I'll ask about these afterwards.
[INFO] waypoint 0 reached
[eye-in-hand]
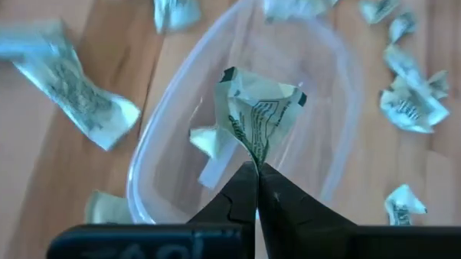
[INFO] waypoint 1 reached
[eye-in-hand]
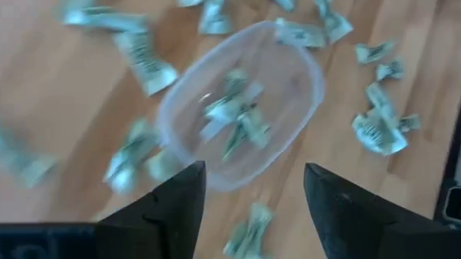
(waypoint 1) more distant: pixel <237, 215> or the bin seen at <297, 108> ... The bin seen at <297, 108>.
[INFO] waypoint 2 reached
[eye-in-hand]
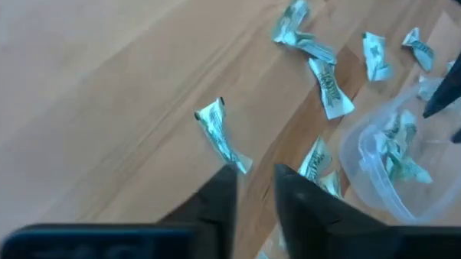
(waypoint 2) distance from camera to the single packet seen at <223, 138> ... 8 in.
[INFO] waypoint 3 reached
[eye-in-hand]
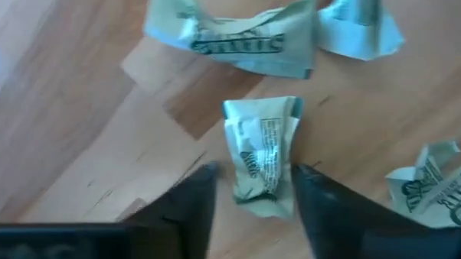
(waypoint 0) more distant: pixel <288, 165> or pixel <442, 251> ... Pixel <288, 165>.
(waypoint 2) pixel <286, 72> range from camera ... 9 in.
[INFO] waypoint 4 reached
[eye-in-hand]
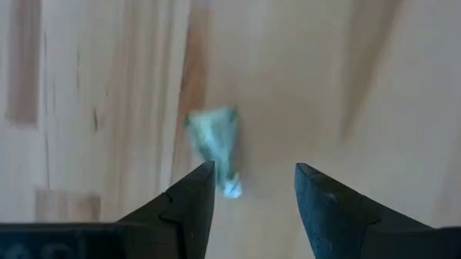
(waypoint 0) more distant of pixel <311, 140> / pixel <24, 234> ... Pixel <311, 140>.
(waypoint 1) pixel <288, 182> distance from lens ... 10 in.
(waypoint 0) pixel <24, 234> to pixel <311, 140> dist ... 7 in.
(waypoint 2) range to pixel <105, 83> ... 7 in.
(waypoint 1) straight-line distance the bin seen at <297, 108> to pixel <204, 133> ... 4 in.
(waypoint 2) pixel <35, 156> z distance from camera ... 6 in.
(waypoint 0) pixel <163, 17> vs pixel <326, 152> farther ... Pixel <326, 152>.
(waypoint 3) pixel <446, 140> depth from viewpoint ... 4 in.
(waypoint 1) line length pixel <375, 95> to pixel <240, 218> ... 9 in.
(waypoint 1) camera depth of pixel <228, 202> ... 9 in.
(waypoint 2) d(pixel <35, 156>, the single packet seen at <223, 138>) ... 5 in.
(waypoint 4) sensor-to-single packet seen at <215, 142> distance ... 6 in.
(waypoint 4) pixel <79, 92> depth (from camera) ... 6 in.
